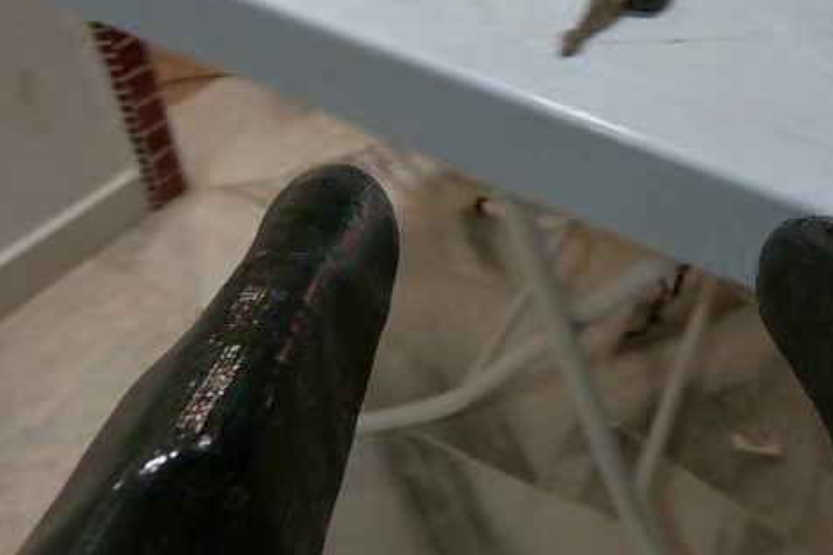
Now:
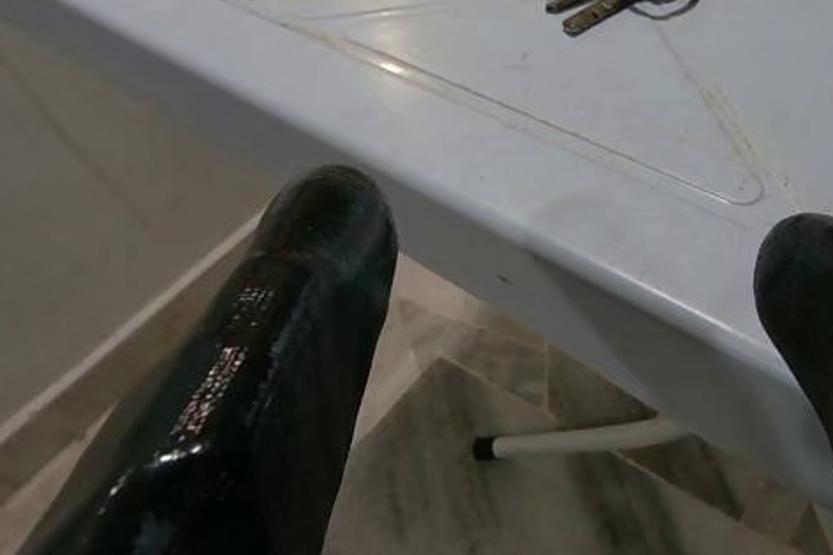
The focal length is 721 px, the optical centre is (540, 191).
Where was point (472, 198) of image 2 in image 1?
[312, 13]
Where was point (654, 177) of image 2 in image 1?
[429, 10]
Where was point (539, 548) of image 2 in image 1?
[347, 525]
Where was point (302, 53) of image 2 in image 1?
out of view
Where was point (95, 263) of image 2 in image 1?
out of view
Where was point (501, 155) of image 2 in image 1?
out of view
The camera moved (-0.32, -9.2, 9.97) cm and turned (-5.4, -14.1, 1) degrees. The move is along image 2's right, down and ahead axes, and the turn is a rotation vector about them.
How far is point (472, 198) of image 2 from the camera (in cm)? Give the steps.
Match in image 1: (312, 13)
Lens distortion: small
Corrected for the turn = (312, 13) rotated by (5.4, 14.1, -1) degrees = (490, -49)
Parallax in y = -49 - 198 = -247 px
Pixels from centre = -49 - 191 = -240 px
Depth = (focal length * move down - pixels from centre * move ahead) / parallax = (721 * (-9.2) - (-240) * 9.97) / (-247) = (-6633.2 - (-2392.8)) / (-247) = -4240.4 / (-247) = 17.2 cm
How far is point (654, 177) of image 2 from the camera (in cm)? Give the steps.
Match in image 1: (429, 10)
Lens distortion: small
Corrected for the turn = (429, 10) rotated by (5.4, 14.1, -1) degrees = (603, -62)
Parallax in y = -62 - 177 = -239 px
Pixels from centre = -62 - 191 = -253 px
Depth = (focal length * move down - pixels from centre * move ahead) / parallax = (721 * (-9.2) - (-253) * 9.97) / (-239) = (-6633.2 - (-2522.41)) / (-239) = -4110.79 / (-239) = 17.2 cm
